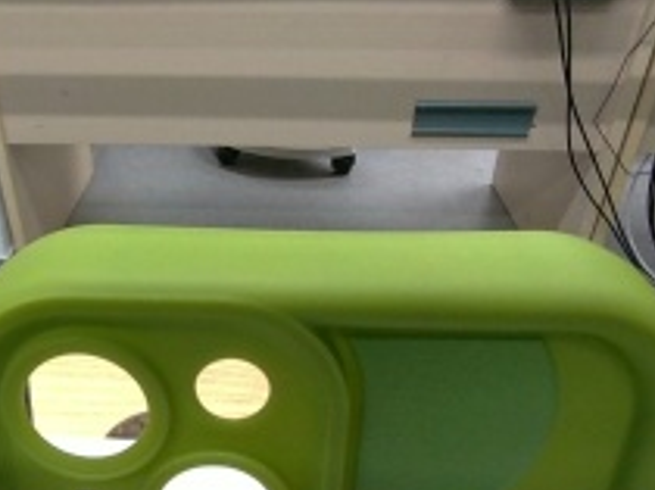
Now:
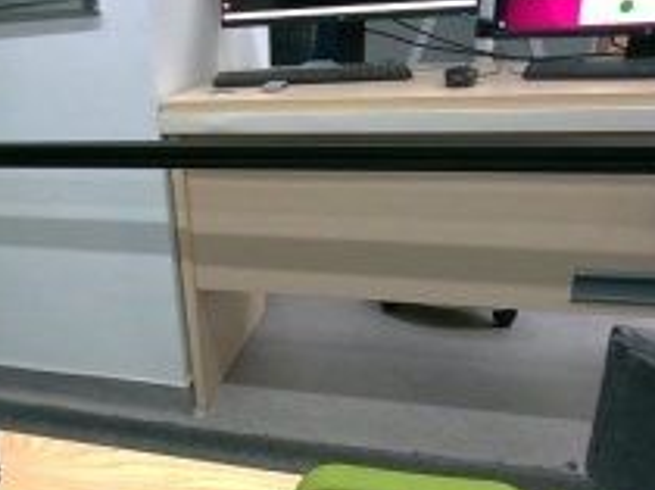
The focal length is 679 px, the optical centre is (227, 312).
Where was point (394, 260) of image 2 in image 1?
[229, 98]
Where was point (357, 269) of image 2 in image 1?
[189, 111]
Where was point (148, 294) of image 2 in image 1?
out of view
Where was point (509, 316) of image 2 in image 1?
[348, 163]
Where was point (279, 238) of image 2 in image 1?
[97, 77]
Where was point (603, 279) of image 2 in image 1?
[442, 110]
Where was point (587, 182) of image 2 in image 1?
[429, 0]
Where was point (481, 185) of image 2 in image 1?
[320, 6]
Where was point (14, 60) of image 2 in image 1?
out of view
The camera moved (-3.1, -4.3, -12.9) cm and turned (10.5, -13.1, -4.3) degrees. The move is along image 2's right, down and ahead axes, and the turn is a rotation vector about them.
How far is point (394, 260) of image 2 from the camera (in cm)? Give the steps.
Match in image 1: (229, 98)
Lens distortion: small
Corrected for the turn = (229, 98) rotated by (-10.5, 13.1, 4.3) degrees = (396, 231)
Disparity in y = 231 - 260 = -29 px
Pixels from centre = 231 - 312 = -81 px
Depth = (focal length × move down - pixels from centre × move ahead) / disparity = (679 × (-4.3) - (-81) × (-12.9)) / (-29) = (-2919.7 - 1044.9) / (-29) = -3964.6 / (-29) = 136.7 cm
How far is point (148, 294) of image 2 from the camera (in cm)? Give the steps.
Match in image 1: out of view, so can't triangulate
Estimated depth ≈ 156.9 cm
